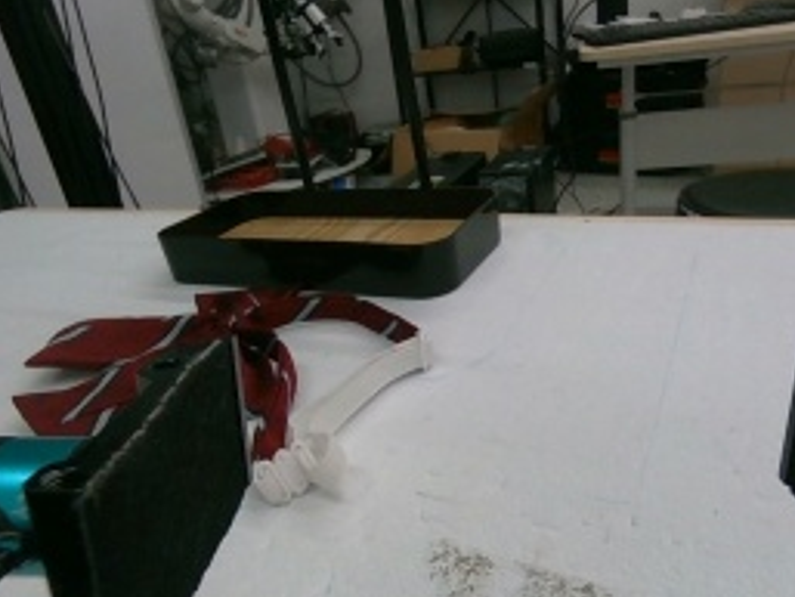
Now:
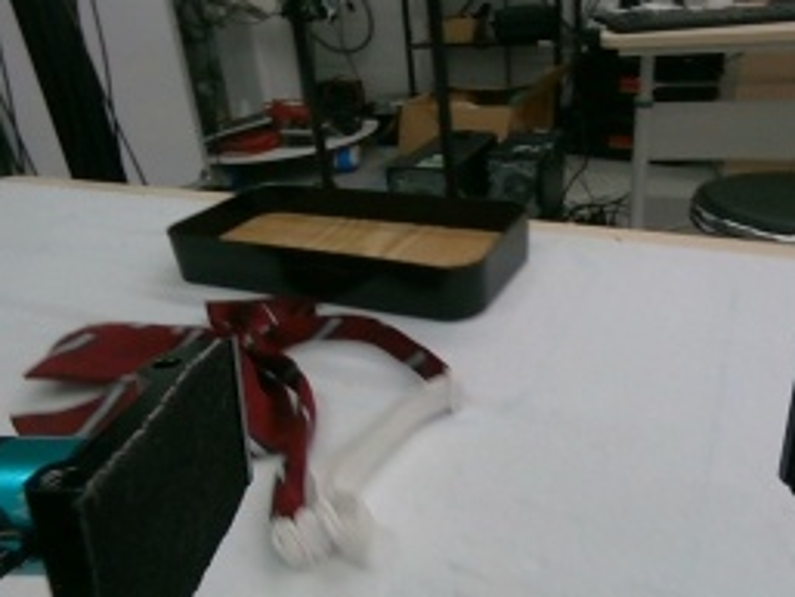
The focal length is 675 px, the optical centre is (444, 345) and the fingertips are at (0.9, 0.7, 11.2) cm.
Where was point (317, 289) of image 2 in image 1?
[299, 278]
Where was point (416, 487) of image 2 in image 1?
[388, 432]
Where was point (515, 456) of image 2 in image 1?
[480, 401]
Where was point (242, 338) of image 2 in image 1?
[228, 319]
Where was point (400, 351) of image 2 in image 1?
[375, 323]
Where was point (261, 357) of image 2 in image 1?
[245, 333]
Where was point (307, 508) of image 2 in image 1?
[284, 449]
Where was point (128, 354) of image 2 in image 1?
[122, 341]
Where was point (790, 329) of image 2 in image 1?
[744, 284]
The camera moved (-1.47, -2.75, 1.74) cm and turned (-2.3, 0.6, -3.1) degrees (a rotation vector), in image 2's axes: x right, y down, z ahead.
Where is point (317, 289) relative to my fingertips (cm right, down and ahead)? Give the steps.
Match in image 1: (299, 278)
Lens distortion: small
Corrected for the turn = (299, 278) rotated by (2.3, -0.6, 3.1) degrees = (295, 242)
Disparity in y = 242 − 289 = -47 px
Pixels from centre = 242 − 345 = -103 px
Depth = (focal length × move down − pixels from centre × move ahead) ÷ disparity = (675 × (-2.75) − (-103) × 1.74) ÷ (-47) = (-1856.25 − (-179.22)) ÷ (-47) = -1677.03 ÷ (-47) = 35.7 cm
Right of the camera = (x − centre x) × depth ÷ focal length = (317 − 444) × 35.7 ÷ 675 = -6.7 cm
Down from the camera = (y − centre y) × depth ÷ focal length = (289 − 345) × 35.7 ÷ 675 = -3.0 cm
Offset = (right, down, depth) − fingertips = (-6.7, -3.0, 35.7) − (0.9, 0.7, 11.2) = (-7.6, -3.7, 24.5) cm
Would the fingertips close on that exact spot? no
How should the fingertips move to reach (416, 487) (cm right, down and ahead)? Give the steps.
Match in image 1: (388, 432)
Lens distortion: small
Corrected for the turn = (388, 432) rotated by (2.3, -0.6, 3.1) degrees = (377, 401)
Disparity in y = 401 − 487 = -86 px
Pixels from centre = 401 − 345 = 56 px
Depth = (focal length × move down − pixels from centre × move ahead) ÷ disparity = (675 × (-2.75) − 56 × 1.74) ÷ (-86) = (-1856.25 − 97.44) ÷ (-86) = -1953.69 ÷ (-86) = 22.7 cm
Right of the camera = (x − centre x) × depth ÷ focal length = (416 − 444) × 22.7 ÷ 675 = -0.9 cm
Down from the camera = (y − centre y) × depth ÷ focal length = (487 − 345) × 22.7 ÷ 675 = 4.8 cm
Offset = (right, down, depth) − fingertips = (-0.9, 4.8, 22.7) − (0.9, 0.7, 11.2) = (-1.8, 4.1, 11.5) cm
Would the fingertips close on that exact spot? no
